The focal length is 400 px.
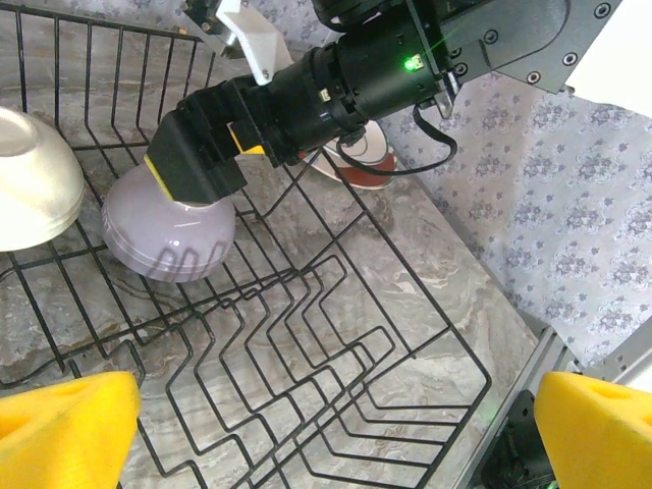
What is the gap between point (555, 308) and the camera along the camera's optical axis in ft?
2.418

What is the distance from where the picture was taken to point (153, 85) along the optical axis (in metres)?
0.511

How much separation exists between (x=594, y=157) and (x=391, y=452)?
22.23 inches

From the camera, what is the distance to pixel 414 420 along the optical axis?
441 millimetres

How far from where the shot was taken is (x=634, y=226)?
0.633 m

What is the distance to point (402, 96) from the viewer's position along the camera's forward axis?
23.9 cm

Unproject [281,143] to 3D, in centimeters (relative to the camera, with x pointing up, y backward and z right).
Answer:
(6.9, -27.0, -3.3)

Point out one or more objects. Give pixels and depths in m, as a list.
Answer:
- lilac bowl [174,246]: 0.316 m

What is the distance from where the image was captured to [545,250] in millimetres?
725

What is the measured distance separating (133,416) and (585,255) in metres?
0.768

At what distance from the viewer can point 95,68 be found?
1.541 ft

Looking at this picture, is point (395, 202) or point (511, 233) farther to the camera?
point (511, 233)

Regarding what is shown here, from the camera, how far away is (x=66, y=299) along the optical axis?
31.5 cm

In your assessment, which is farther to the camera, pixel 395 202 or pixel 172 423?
pixel 395 202

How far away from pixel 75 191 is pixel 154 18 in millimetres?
419

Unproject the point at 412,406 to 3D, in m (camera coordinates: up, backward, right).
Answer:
(-0.177, -0.436, 0.089)

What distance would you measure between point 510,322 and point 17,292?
66.5cm

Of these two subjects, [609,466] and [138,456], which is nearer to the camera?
[609,466]
